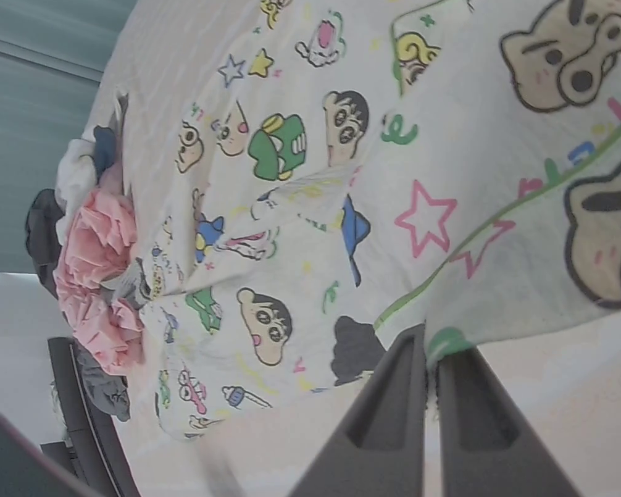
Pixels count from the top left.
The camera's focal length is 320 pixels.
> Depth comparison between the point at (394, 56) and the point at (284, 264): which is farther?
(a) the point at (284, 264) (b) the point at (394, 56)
(a) the point at (284, 264)
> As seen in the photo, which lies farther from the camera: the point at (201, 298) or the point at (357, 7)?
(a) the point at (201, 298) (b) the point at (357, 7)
(a) the point at (201, 298)
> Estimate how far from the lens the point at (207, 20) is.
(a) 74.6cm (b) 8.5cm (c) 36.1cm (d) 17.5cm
(c) 36.1cm
